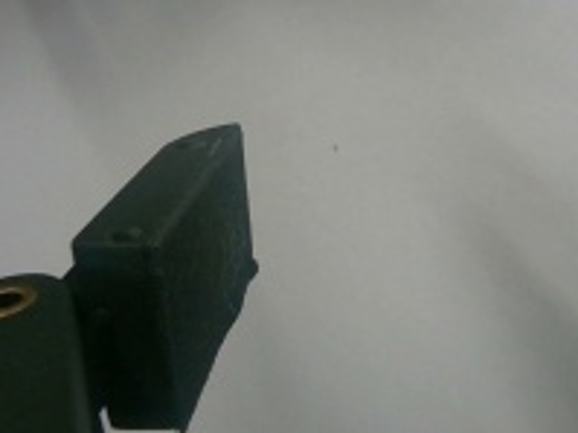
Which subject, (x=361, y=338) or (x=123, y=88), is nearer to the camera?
(x=361, y=338)

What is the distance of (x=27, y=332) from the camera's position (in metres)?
0.072

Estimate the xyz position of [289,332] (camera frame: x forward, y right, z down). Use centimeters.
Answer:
(17.2, 0.1, 3.1)

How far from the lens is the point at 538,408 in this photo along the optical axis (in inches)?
5.51

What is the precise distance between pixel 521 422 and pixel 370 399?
37 millimetres

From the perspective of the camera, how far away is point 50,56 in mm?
257

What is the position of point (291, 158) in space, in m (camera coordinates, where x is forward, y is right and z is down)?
(0.195, 0.001, -0.018)

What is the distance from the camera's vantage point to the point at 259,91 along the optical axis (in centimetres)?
21.0

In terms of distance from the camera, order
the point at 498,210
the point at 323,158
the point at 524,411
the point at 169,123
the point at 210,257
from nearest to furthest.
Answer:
the point at 210,257
the point at 524,411
the point at 498,210
the point at 323,158
the point at 169,123

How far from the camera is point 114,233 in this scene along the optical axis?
7.7 centimetres

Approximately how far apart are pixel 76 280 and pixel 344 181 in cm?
11.6

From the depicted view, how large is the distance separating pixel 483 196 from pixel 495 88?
0.035 meters

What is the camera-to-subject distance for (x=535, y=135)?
166 millimetres

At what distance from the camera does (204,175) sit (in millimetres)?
89

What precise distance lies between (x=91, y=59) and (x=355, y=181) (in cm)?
12.2

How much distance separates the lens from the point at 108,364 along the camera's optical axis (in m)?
0.080

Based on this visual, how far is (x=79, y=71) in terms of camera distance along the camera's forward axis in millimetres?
247

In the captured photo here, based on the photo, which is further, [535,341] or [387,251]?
[387,251]

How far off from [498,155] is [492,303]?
4.2 centimetres

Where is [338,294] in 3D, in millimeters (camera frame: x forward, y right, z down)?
(171, 14, 21)

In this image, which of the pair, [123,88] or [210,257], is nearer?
[210,257]

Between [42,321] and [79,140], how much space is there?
16.9 cm

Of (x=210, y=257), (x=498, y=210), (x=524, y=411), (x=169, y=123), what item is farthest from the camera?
(x=169, y=123)
